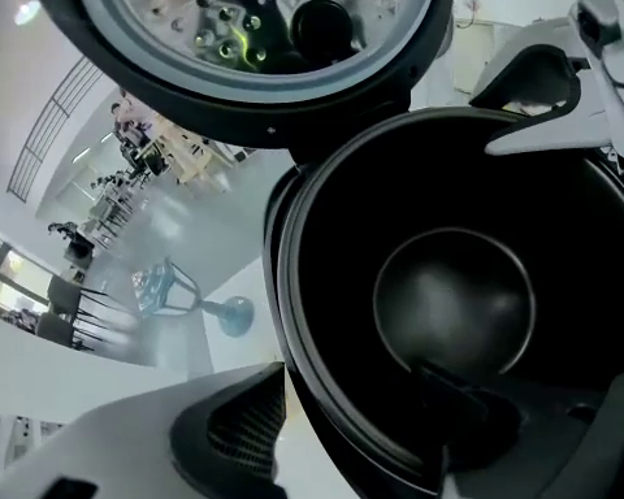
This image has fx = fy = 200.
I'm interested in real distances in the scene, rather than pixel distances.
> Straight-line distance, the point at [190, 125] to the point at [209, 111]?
about 1.5 centimeters
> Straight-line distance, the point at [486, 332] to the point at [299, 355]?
about 14.8 centimeters
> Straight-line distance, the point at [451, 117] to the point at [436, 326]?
about 16.2 centimeters
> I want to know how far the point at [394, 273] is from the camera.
about 15.0 centimeters
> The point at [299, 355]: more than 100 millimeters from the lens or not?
no
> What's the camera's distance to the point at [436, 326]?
about 12.5 centimeters
